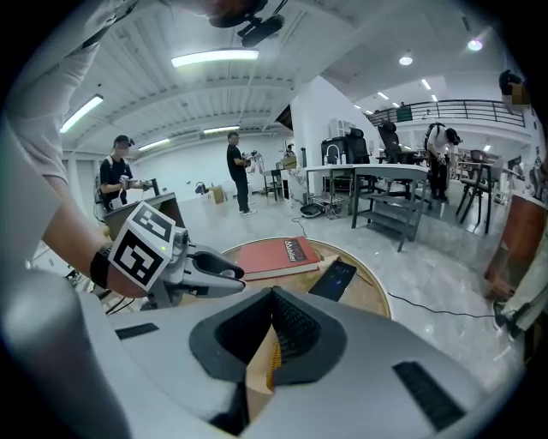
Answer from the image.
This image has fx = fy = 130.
Compare the depth of the spot at pixel (215, 181) and the spot at pixel (204, 122); which is closer to the camera? -> The spot at pixel (204, 122), I think.
I want to know how far the spot at pixel (246, 214) is from the camera. (in m) -> 2.20 m or so.
The spot at pixel (259, 110) closer than the spot at pixel (172, 171)? Reply YES or NO. -> YES
Depth to the spot at pixel (310, 139), please. (in m) -> I'd say 2.18 m.
The spot at pixel (357, 271) is how far from the camera, in m? -> Looks like 0.31 m.
distance the spot at pixel (357, 271) and the spot at pixel (310, 139)
(in m) -> They're about 2.57 m apart.
Could you tell me how far apart the spot at pixel (204, 122) and the spot at pixel (246, 214) really are, in m? -> It's about 3.71 m.
